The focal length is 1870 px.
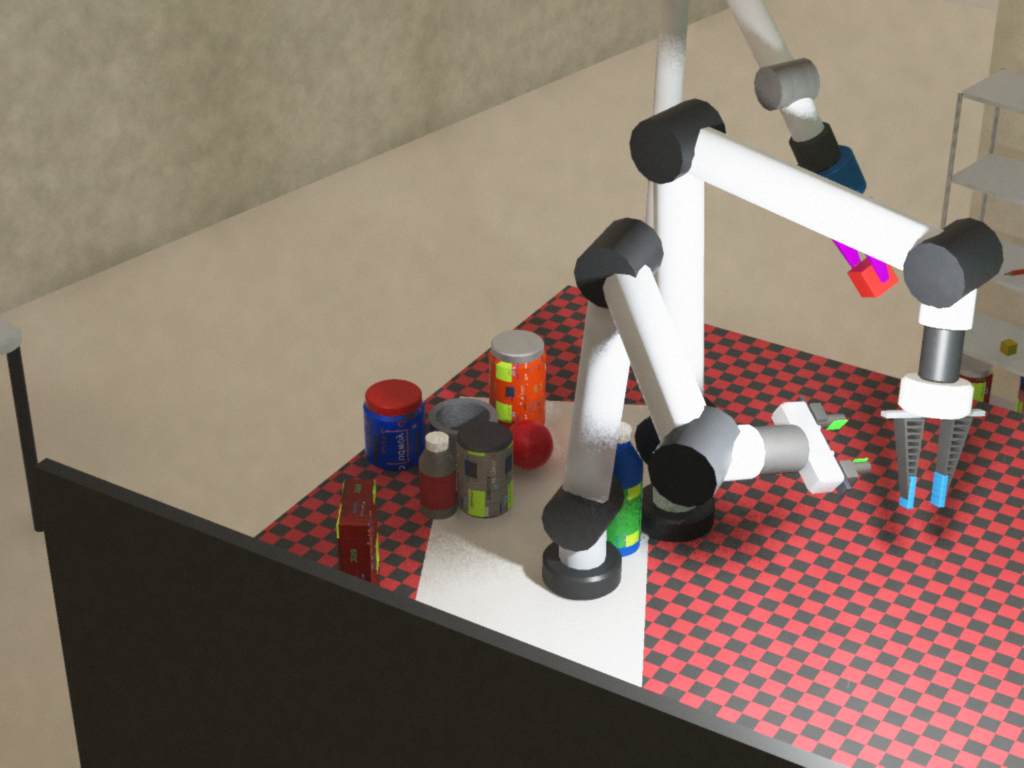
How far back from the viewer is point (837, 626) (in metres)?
2.27

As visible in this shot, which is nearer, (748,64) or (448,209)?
(448,209)

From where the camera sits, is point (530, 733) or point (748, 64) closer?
point (530, 733)

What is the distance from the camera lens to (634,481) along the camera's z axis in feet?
7.67

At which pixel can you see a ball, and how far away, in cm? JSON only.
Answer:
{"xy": [531, 444], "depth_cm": 251.9}

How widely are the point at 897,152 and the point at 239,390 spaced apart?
221.3cm

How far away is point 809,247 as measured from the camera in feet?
16.23

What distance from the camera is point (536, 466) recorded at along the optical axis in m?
2.54

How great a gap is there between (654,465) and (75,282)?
312.6 cm

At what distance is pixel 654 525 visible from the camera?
2411mm

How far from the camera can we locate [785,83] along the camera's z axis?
224.0 centimetres

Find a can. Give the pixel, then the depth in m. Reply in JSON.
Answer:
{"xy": [484, 469], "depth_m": 2.420}

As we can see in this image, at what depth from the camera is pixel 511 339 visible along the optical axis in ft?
8.53

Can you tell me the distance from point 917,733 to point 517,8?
392.0cm

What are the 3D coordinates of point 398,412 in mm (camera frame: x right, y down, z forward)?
(-152, 38, 2510)

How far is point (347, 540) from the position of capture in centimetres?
216.7

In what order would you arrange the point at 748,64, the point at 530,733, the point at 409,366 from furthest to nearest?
the point at 748,64
the point at 409,366
the point at 530,733

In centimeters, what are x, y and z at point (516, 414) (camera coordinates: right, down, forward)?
(0.6, 4.3, 260.9)

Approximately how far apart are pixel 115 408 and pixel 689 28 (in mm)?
2879
